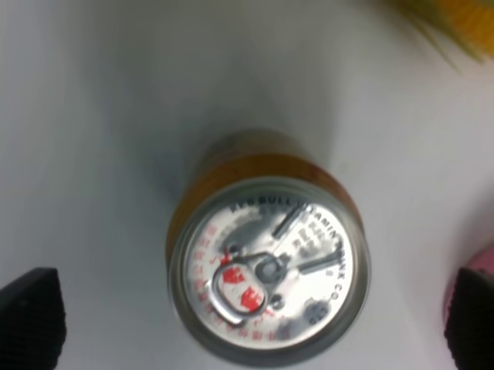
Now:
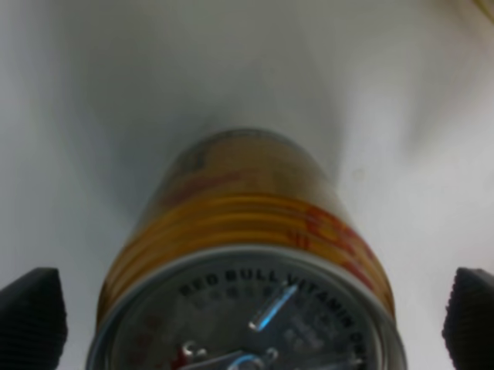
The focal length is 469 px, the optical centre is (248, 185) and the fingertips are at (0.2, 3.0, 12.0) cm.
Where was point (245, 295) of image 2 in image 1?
[270, 213]
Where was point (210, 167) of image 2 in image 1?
[240, 145]
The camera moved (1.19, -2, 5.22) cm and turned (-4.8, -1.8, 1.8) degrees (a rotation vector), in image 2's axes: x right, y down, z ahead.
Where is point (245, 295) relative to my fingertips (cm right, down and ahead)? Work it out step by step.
Same point in image 1: (270, 213)
Lens distortion: small
Without the rotation = (270, 213) rotated by (4.8, 1.8, -1.8) degrees = (285, 173)
Parallax in y = 173 − 295 = -122 px
Pixels from centre = 173 − 185 = -12 px
Depth = (focal length × move down − pixels from centre × move ahead) / parallax = (469 × (-2) − (-12) × 5.22) / (-122) = (-938 − (-62.64)) / (-122) = -875.36 / (-122) = 7.2 cm
Right of the camera = (x − centre x) × depth / focal length = (245 − 248) × 7.2 / 469 = 0.0 cm
Down from the camera = (y − centre y) × depth / focal length = (295 − 185) × 7.2 / 469 = 1.7 cm
From the fingertips = (right, down, depth) − fingertips = (0.0, 1.7, 7.2) − (0.2, 3.0, 12.0) = (-0.2, -1.3, -4.8) cm
Would closing now pinch that exact spot? no
